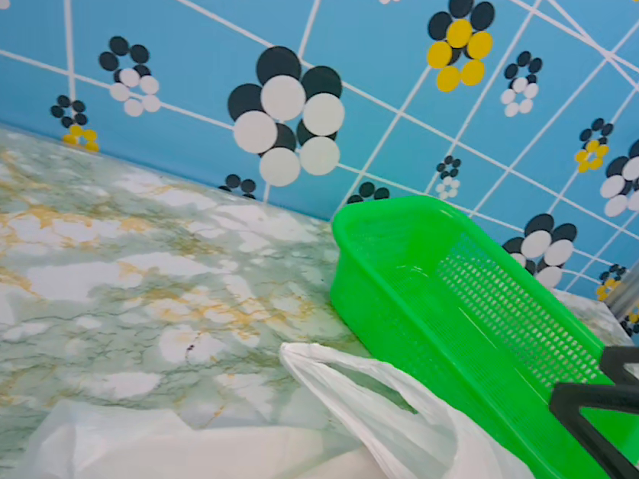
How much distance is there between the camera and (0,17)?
56.8 centimetres

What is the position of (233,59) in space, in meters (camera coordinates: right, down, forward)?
(-0.096, -0.200, 0.624)

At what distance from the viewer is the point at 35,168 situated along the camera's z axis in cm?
56.6

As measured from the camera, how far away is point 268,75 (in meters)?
0.640

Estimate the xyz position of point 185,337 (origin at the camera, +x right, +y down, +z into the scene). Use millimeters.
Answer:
(-118, 83, 479)

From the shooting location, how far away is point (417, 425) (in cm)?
32.4

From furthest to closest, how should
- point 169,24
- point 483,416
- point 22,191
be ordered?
point 169,24
point 22,191
point 483,416

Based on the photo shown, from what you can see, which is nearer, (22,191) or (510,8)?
(22,191)

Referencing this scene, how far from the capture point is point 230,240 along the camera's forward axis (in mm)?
613

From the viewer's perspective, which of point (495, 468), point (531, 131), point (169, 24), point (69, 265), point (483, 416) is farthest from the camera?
point (531, 131)

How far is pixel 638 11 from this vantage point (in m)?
0.651

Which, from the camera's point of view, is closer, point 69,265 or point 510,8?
point 69,265

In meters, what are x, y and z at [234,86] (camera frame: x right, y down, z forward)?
(-0.098, -0.174, 0.641)

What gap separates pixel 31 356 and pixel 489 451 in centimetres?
34.0

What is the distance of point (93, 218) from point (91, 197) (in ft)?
0.105

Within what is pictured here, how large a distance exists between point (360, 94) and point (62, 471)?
22.34 inches

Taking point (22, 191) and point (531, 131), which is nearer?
point (22, 191)

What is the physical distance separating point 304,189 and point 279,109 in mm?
117

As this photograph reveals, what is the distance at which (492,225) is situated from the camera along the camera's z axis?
2.710 feet

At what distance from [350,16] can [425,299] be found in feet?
1.136

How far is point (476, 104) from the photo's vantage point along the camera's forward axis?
701 mm

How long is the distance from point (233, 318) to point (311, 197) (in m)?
0.272

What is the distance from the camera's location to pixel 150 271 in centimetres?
52.1
